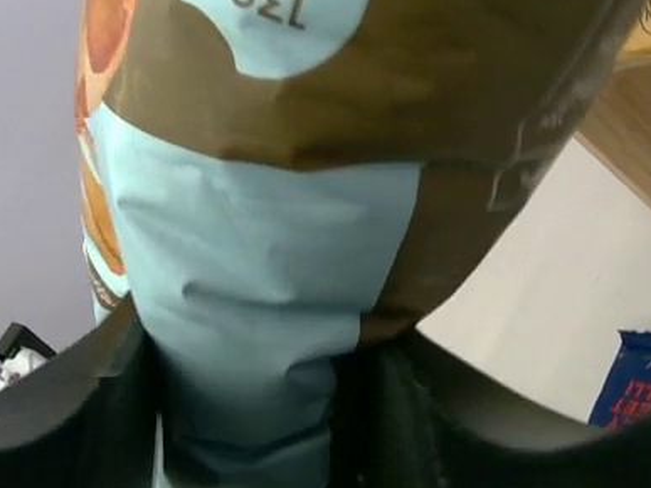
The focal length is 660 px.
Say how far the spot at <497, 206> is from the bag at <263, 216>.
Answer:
36 millimetres
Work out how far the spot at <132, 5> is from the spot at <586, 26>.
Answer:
62 millimetres
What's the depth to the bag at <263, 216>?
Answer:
93 millimetres
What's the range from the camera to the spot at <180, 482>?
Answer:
119 millimetres
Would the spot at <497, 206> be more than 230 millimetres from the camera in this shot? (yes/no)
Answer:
No
